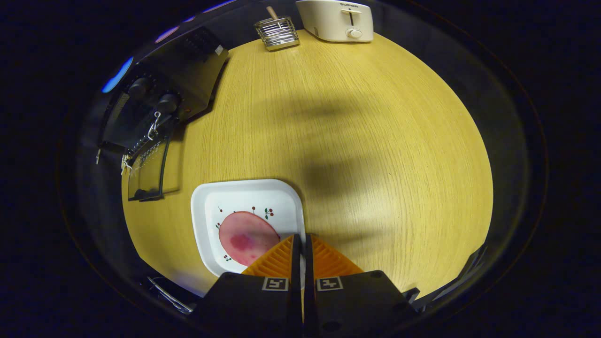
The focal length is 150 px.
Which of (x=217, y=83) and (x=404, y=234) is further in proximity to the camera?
(x=217, y=83)

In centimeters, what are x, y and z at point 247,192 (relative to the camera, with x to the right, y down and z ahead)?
(-6.4, 2.7, 15.9)

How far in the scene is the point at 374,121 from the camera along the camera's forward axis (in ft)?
0.52

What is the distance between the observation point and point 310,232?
145mm

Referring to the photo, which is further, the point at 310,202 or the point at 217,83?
the point at 217,83

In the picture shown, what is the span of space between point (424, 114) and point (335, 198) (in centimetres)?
19.0

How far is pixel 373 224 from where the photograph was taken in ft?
0.45

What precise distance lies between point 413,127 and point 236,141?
0.23 meters

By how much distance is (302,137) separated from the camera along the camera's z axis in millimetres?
167

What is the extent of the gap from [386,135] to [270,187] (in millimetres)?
146

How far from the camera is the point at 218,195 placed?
16.5 centimetres

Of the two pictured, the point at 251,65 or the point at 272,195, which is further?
the point at 251,65

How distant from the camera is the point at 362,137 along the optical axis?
0.16 meters

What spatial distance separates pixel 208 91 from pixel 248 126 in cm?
12.2

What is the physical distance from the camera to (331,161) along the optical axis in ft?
0.51

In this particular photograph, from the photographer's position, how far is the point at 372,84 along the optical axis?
170 millimetres

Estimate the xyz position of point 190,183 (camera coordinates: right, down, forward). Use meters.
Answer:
(-0.174, 0.021, 0.182)
